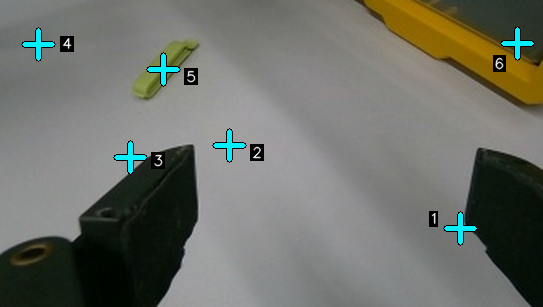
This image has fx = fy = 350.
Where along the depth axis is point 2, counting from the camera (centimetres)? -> It's about 22.7 centimeters away.
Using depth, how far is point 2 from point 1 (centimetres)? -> That's roughly 14.0 centimeters.
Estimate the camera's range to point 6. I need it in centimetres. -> About 20.1 centimeters.
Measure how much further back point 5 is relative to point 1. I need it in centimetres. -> Close to 8.6 centimeters.
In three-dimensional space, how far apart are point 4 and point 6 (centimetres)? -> It comes to 37.5 centimeters.
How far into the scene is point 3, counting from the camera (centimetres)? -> It's roughly 23.3 centimeters from the lens.
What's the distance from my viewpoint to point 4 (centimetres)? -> Somewhere near 32.0 centimeters.
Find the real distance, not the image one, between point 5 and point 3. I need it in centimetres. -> About 7.1 centimeters.
